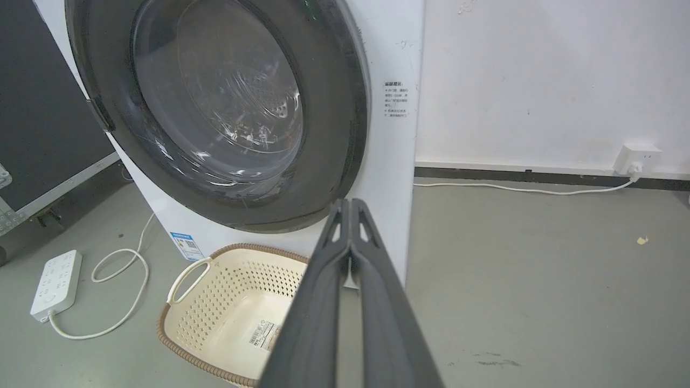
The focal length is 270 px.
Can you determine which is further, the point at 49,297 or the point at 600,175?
the point at 600,175

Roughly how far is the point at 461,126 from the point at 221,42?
0.748 metres

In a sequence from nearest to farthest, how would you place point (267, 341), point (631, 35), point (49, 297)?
point (267, 341) → point (631, 35) → point (49, 297)

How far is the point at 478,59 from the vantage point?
74.8 centimetres

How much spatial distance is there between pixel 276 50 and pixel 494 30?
0.644m

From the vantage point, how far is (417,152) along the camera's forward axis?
0.966m

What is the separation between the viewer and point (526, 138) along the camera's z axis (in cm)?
84.1

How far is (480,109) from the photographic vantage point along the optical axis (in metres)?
0.826

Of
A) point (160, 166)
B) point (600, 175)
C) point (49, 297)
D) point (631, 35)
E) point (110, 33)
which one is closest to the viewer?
point (110, 33)

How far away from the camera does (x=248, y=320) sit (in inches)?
24.11

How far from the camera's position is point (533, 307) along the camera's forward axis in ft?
1.888

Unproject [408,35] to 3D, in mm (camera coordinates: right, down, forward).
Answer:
(75, -180, 300)

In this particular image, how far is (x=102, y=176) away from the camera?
3.934 feet

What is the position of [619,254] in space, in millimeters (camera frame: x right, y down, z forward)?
(713, 162, 646)

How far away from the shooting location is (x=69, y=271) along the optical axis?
30.05 inches

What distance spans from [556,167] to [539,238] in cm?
30.5

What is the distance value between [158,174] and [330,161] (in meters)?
0.364

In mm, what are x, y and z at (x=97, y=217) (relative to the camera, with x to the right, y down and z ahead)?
(-988, 105, 1029)

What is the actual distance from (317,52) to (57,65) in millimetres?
1156

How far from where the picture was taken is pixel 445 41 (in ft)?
2.440

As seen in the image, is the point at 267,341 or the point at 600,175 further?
the point at 600,175

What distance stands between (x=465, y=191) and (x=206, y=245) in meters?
0.832

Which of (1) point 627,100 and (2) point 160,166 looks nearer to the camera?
(2) point 160,166
